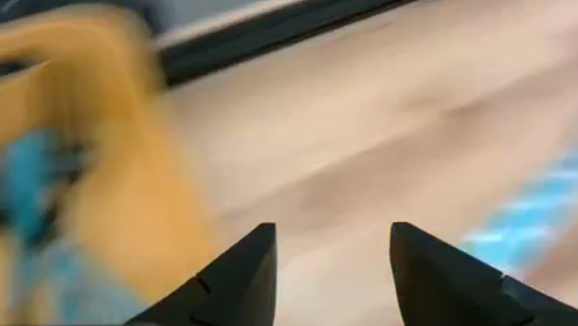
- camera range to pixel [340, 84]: 0.293 meters
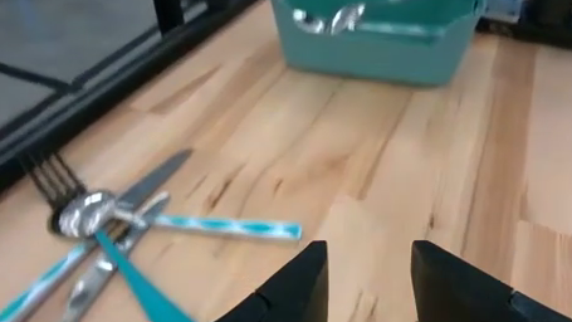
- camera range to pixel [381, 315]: 0.230 meters
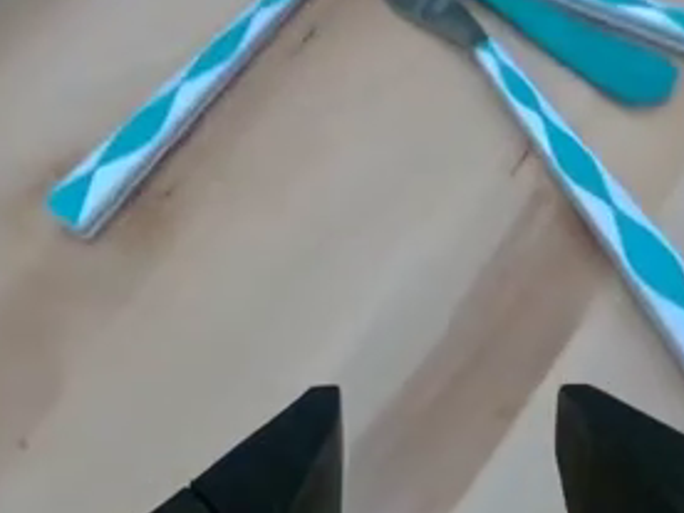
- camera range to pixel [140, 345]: 0.206 meters
